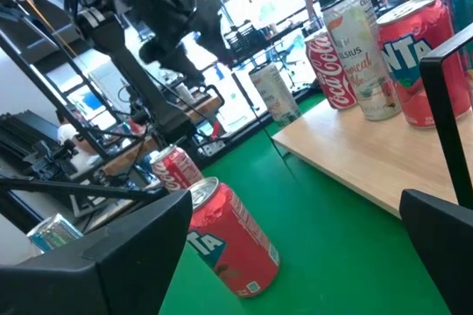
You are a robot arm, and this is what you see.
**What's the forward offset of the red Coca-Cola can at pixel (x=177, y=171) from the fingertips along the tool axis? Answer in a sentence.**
Along the tool axis, the red Coca-Cola can at pixel (x=177, y=171) sits beyond the tool tip by 13.6 inches.

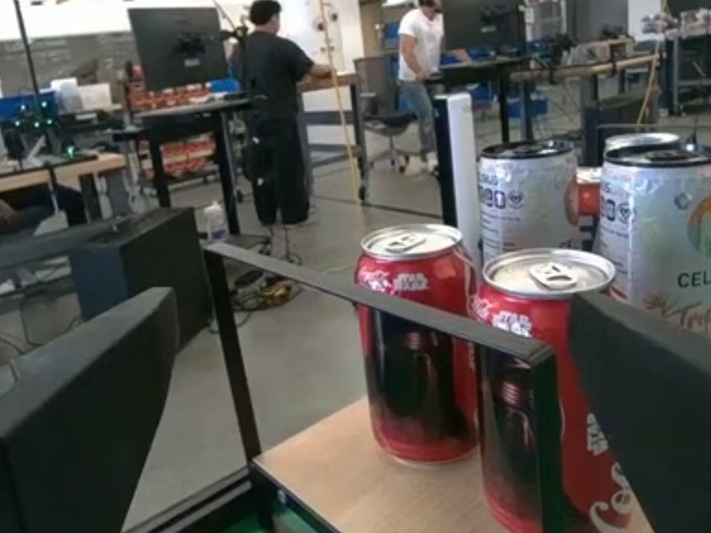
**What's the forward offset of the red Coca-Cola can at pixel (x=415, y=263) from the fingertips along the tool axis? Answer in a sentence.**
Along the tool axis, the red Coca-Cola can at pixel (x=415, y=263) sits beyond the tool tip by 7.0 inches.

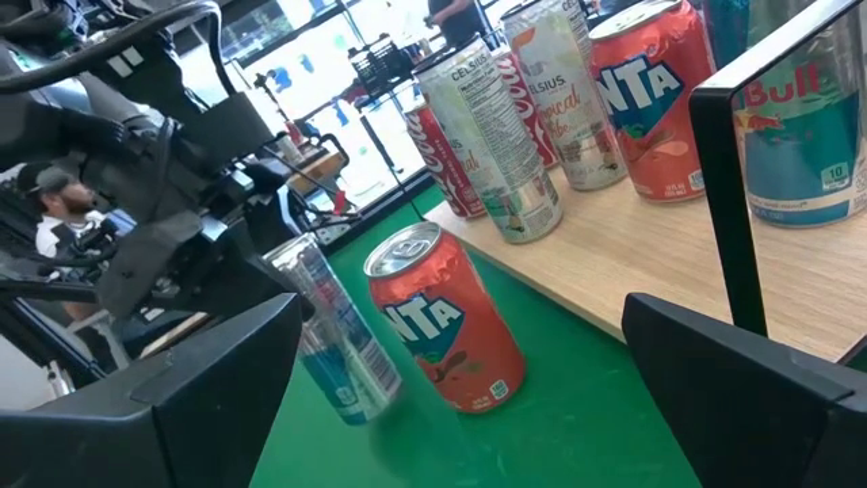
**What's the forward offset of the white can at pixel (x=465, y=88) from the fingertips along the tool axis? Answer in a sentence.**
Along the tool axis, the white can at pixel (x=465, y=88) sits beyond the tool tip by 8.6 inches.

